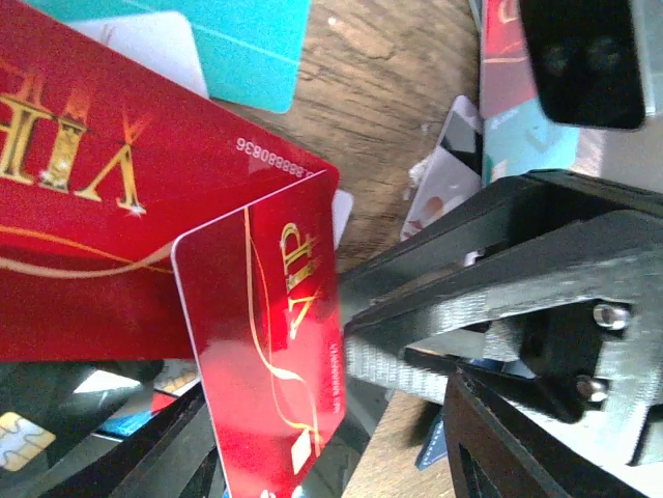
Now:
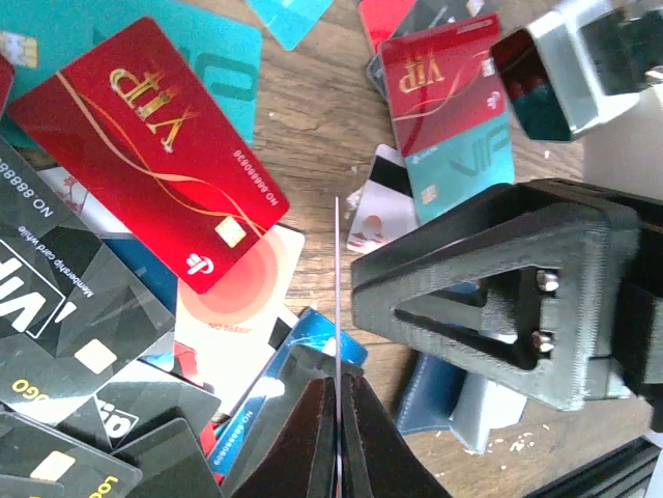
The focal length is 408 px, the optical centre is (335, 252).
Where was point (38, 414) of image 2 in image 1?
out of view
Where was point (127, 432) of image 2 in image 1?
out of view
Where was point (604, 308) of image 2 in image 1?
out of view
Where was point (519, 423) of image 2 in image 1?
hidden
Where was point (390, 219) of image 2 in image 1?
[452, 203]
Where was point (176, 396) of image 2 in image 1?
hidden
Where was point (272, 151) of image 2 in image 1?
[326, 86]
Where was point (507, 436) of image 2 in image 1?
hidden
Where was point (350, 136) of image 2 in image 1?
[428, 77]
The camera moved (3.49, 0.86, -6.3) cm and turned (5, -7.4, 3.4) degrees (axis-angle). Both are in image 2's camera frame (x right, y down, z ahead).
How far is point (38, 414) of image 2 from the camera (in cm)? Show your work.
Match in image 1: out of view, so can't triangulate
Depth by eye ~ 13.5 cm
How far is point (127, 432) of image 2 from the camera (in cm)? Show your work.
Match in image 1: out of view, so can't triangulate
Depth by eye ~ 15.5 cm
